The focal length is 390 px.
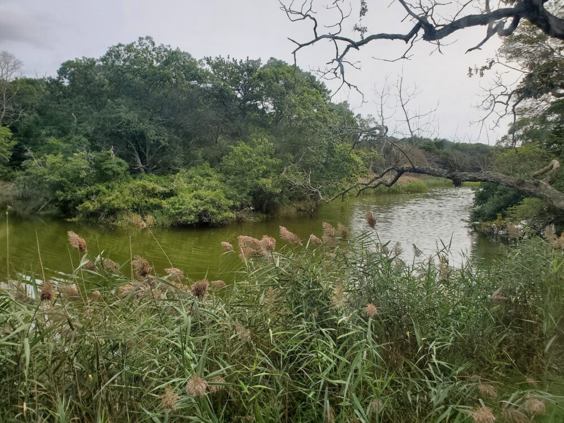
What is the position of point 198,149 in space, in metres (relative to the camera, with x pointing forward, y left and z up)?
(20.52, 4.38, 3.26)

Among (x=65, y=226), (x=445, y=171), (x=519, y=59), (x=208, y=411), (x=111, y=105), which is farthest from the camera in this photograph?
(x=111, y=105)

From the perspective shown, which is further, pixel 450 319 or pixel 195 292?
pixel 450 319

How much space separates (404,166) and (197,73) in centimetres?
1767

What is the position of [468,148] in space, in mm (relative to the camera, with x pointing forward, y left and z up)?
(6035, -2866, 976)

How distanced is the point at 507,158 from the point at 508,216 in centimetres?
385

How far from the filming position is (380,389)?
2.04 metres

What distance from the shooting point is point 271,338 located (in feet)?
6.97

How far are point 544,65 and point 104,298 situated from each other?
7505mm

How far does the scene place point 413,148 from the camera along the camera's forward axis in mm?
5730

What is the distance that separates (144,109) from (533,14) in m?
18.7

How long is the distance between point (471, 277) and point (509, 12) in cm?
261

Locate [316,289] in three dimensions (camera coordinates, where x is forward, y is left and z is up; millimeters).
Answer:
(2439, -216, -482)

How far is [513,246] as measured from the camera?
3.75 meters

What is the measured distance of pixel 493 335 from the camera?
2.65 metres

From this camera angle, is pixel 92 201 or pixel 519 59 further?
pixel 92 201

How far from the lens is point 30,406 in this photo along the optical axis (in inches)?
65.7

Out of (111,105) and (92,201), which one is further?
(111,105)

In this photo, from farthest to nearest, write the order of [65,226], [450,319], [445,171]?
[65,226] → [445,171] → [450,319]

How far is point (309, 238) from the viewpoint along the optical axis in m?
2.96

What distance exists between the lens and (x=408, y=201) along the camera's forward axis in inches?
960

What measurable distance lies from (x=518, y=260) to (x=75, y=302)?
122 inches

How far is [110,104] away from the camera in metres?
18.7
